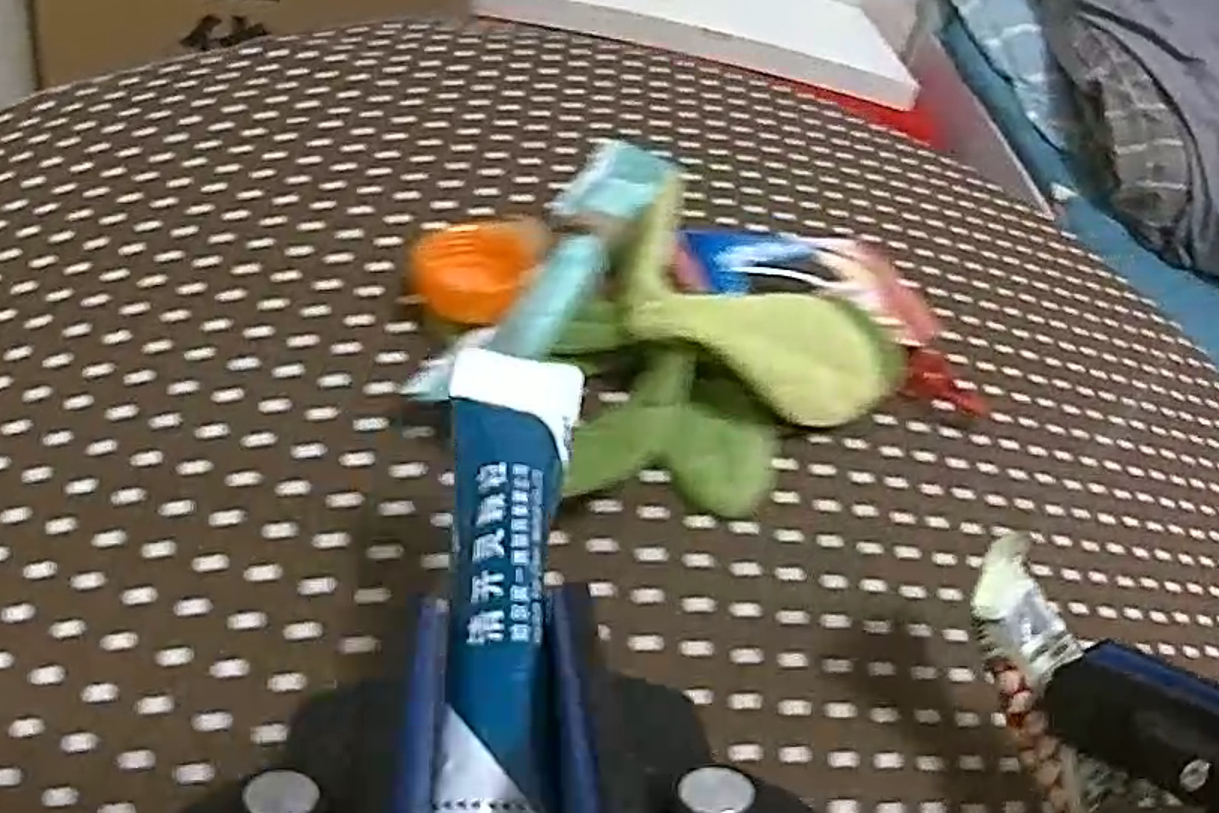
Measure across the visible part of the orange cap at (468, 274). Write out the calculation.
True size ≈ 3.4 cm
Edges: (405, 277), (534, 272)
Apparent size = √((534 − 405)² + (277 − 272)²) = 129 px
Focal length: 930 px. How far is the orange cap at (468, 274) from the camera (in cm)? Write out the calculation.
Distance = focal length × true size / apparent size = 930 × 3.4 / 129 = 24.5 cm
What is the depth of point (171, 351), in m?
0.23
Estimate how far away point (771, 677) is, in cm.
19.3
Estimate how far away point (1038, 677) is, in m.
0.15
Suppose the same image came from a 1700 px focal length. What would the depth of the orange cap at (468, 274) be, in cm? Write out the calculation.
Distance = focal length × true size / apparent size = 1700 × 3.4 / 129 = 44.8 cm
